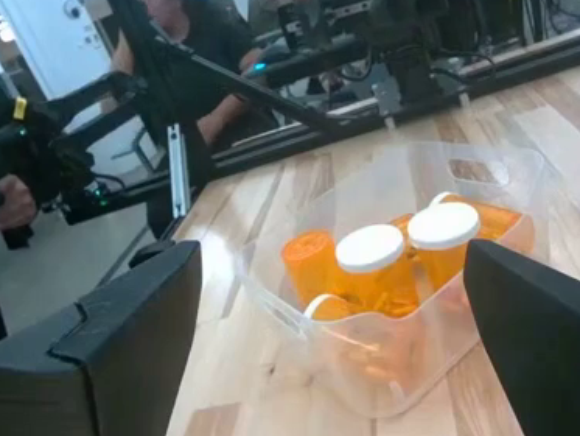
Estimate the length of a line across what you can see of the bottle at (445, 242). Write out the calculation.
Physical size ≈ 4.0 cm
Opposite edges: (419, 255), (479, 226)
Apparent size = √((479 - 419)² + (255 - 226)²) = 67 px
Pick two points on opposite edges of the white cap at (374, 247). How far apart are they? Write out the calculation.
Physical size ≈ 4.2 cm
Opposite edges: (338, 257), (403, 240)
Apparent size = √((403 - 338)² + (257 - 240)²) = 67 px
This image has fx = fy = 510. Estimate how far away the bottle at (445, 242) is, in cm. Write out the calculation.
Distance = focal length × physical size / apparent size = 510 × 4.0 / 67 = 30.4 cm
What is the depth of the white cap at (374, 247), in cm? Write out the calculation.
Distance = focal length × physical size / apparent size = 510 × 4.2 / 67 = 32.0 cm
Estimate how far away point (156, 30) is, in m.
0.749
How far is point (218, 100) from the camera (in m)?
0.801
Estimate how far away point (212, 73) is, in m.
0.762
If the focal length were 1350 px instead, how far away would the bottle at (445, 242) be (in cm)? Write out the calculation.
Distance = focal length × physical size / apparent size = 1350 × 4.0 / 67 = 80.6 cm
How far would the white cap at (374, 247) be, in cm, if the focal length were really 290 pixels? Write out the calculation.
Distance = focal length × physical size / apparent size = 290 × 4.2 / 67 = 18.2 cm
